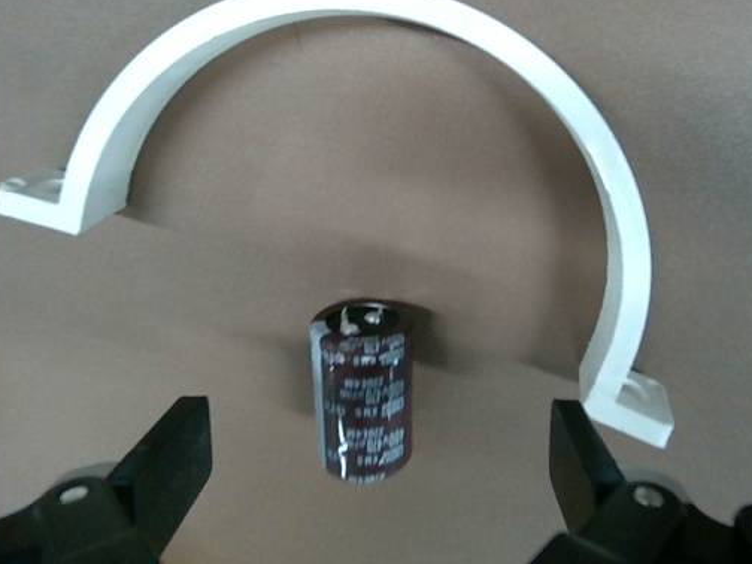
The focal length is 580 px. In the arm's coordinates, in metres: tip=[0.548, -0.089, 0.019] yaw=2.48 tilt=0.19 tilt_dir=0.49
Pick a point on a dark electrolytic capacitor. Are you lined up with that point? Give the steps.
Dark electrolytic capacitor: pixel (364, 393)
Going straight down, the gripper lands at: (380, 430)
Offset right in the picture ≈ -0.004 m
Offset up in the picture ≈ 0.013 m
Picture right, in the arm's axes = (cos(yaw), sin(yaw)) = (cos(2.48), sin(2.48)) = (-0.789, 0.614)
Picture up, in the arm's axes = (-sin(yaw), cos(yaw)) = (-0.614, -0.789)
Move = offset right · picture right + offset up · picture up = -0.004 · (-0.789, 0.614) + 0.013 · (-0.614, -0.789) = (-0.005, -0.013) m
Goal = tip + move = (0.548, -0.089) + (-0.005, -0.013) = (0.543, -0.102) m
Length of the move = √((-0.005)² + (-0.013)²) = 0.014 m
Lined up (within 0.02 m)? 0.014 < 0.02, so yes
